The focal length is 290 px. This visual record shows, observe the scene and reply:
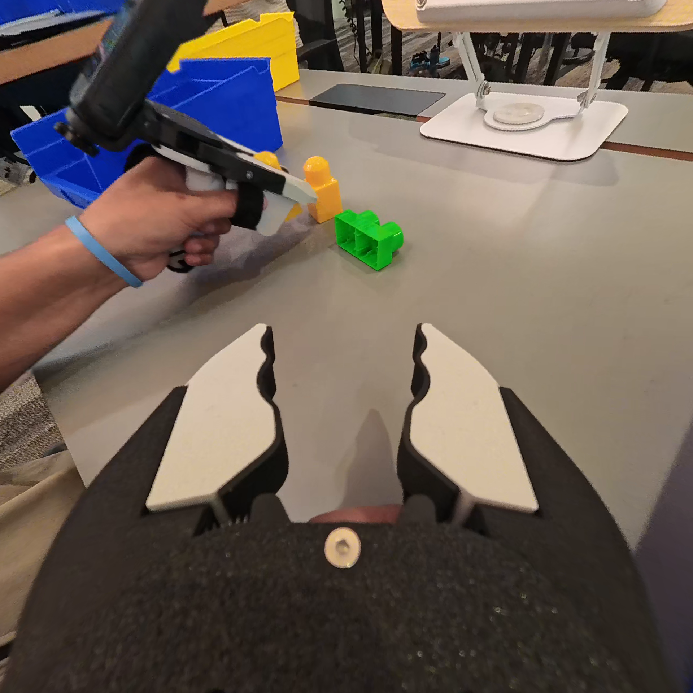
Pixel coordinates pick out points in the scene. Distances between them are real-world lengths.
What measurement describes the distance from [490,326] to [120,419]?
296 mm

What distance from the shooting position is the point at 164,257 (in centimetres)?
26.2

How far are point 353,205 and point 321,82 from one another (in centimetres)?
51.6

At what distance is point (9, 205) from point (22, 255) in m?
0.49

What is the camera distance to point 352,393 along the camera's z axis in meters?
0.21

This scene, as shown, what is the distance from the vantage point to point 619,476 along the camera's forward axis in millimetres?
158

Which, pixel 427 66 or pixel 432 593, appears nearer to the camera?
pixel 432 593

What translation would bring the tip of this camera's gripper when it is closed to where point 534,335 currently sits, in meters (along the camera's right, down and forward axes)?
(0.140, 0.001, 0.072)

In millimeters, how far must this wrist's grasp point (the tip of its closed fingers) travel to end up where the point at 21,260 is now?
247

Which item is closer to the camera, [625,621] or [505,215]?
[625,621]

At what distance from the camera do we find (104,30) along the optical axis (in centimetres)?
53.6

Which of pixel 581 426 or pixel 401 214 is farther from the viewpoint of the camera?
pixel 401 214

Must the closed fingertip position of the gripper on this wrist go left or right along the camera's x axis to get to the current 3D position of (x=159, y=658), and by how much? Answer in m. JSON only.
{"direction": "left", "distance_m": 0.024}

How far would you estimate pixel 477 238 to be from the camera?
285 mm

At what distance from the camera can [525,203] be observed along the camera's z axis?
0.30 metres

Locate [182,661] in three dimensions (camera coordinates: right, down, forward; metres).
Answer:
(-0.021, 0.041, 0.038)

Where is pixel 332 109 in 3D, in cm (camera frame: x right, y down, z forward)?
(-2.5, -44.0, 54.0)

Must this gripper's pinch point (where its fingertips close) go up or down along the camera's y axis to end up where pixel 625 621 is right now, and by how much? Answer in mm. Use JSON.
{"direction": "down", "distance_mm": 52}

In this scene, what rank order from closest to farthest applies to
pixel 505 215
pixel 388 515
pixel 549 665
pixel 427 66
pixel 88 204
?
pixel 549 665, pixel 388 515, pixel 505 215, pixel 88 204, pixel 427 66

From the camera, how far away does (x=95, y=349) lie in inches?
10.78

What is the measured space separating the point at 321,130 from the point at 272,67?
28.4 centimetres

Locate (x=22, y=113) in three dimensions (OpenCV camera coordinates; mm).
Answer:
(-705, -507, 633)

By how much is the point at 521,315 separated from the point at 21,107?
1.06 metres

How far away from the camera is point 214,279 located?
307mm

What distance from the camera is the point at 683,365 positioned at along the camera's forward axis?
0.612ft

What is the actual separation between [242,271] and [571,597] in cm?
32.3

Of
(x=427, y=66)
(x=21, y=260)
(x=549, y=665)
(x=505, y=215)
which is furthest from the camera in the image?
(x=427, y=66)
